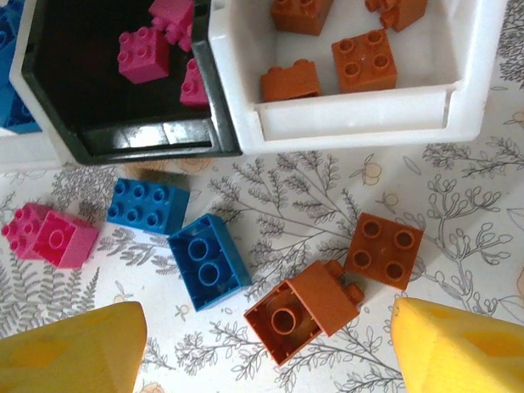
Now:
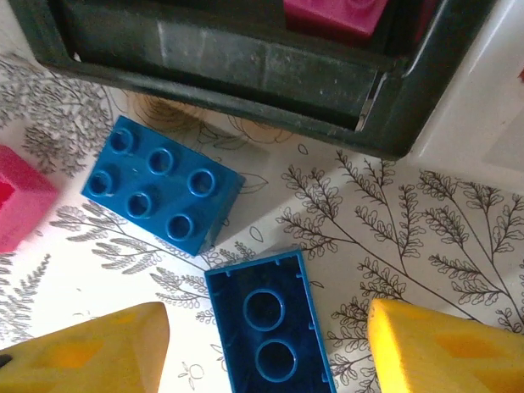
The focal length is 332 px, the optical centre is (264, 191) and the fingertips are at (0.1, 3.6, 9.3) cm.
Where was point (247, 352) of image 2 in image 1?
[196, 275]
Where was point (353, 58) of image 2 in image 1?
[195, 116]
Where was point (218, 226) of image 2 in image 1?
[177, 219]
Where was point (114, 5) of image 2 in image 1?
[103, 127]
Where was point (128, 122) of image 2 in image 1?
[122, 179]
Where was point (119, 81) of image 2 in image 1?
[114, 160]
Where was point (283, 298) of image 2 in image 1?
[206, 240]
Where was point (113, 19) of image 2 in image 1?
[104, 133]
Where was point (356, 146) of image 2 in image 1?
[217, 154]
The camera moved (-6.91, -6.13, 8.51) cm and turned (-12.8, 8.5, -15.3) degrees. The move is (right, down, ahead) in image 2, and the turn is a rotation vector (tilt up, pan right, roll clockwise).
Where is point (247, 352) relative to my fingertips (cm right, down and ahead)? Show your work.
Same point in image 1: (196, 275)
Lens distortion: small
With the camera's turn undone = (196, 275) rotated by (12.8, -8.5, 15.3) degrees = (135, 174)
Shift in y = 174 - 352 = -178 px
Pixels from centre = 174 - 191 = -17 px
Depth = (focal length * move down - pixels from centre * move ahead) / shift = (332 * (-6.13) - (-17) * 8.51) / (-178) = (-2035.16 - (-144.67)) / (-178) = -1890.49 / (-178) = 10.6 cm
Right of the camera = (x - centre x) * depth / focal length = (247 - 264) * 10.6 / 332 = -0.5 cm
Down from the camera = (y - centre y) * depth / focal length = (352 - 191) * 10.6 / 332 = 5.1 cm
Offset = (right, down, depth) - fingertips = (-0.5, 5.1, 10.6) - (0.1, 3.6, 9.3) = (-0.6, 1.5, 1.3) cm
Is that point where the fingertips would close? no
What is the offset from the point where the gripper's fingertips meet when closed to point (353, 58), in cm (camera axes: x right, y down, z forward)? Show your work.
Same point in image 1: (195, 116)
Lens distortion: small
With the camera's turn undone = (195, 116) rotated by (12.8, -8.5, 15.3) degrees = (170, 3)
Shift in x = 170 - 353 = -183 px
Pixels from centre = 170 - 264 = -94 px
Depth = (focal length * move right - pixels from centre * move ahead) / shift = (332 * (-6.91) - (-94) * 8.51) / (-183) = (-2294.12 - (-799.94)) / (-183) = -1494.18 / (-183) = 8.2 cm
Right of the camera = (x - centre x) * depth / focal length = (353 - 264) * 8.2 / 332 = 2.2 cm
Down from the camera = (y - centre y) * depth / focal length = (58 - 191) * 8.2 / 332 = -3.3 cm
Offset = (right, down, depth) - fingertips = (2.2, -3.3, 8.2) - (0.1, 3.6, 9.3) = (2.1, -6.9, -1.1) cm
Is that point where the fingertips would close? no
